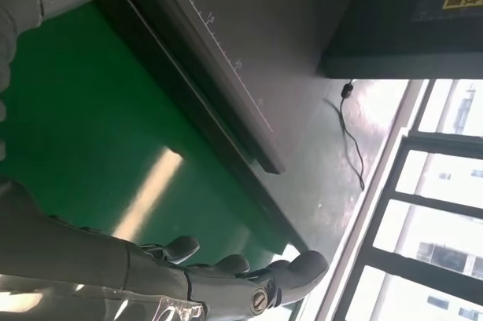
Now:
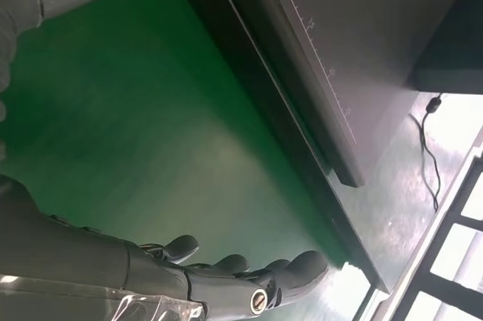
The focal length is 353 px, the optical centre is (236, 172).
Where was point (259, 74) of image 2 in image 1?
[169, 71]
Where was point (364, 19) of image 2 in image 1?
[266, 12]
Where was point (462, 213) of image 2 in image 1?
[396, 189]
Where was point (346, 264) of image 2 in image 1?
[286, 248]
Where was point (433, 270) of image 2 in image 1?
[375, 244]
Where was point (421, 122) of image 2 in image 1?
[339, 108]
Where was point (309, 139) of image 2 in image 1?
[228, 131]
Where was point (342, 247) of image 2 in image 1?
[277, 232]
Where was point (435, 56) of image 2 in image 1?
[340, 45]
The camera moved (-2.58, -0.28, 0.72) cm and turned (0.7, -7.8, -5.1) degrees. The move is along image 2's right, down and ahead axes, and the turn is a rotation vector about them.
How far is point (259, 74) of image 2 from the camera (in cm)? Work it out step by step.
Match in image 1: (169, 71)
Lens distortion: small
Without the rotation = (169, 71) rotated by (-0.7, 7.8, 5.1) degrees = (227, 74)
Shift in x = 227 - 259 = -32 px
Pixels from centre = 227 - 236 = -9 px
Depth = (focal length * move right - pixels from centre * move ahead) / shift = (353 * (-2.58) - (-9) * 0.72) / (-32) = (-910.74 - (-6.48)) / (-32) = -904.26 / (-32) = 28.3 cm
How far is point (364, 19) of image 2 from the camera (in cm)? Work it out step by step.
Match in image 1: (266, 12)
Lens distortion: small
Without the rotation = (266, 12) rotated by (-0.7, 7.8, 5.1) degrees = (329, 19)
Shift in x = 329 - 364 = -35 px
Pixels from centre = 329 - 236 = 93 px
Depth = (focal length * move right - pixels from centre * move ahead) / shift = (353 * (-2.58) - 93 * 0.72) / (-35) = (-910.74 - 66.96) / (-35) = -977.7 / (-35) = 27.9 cm
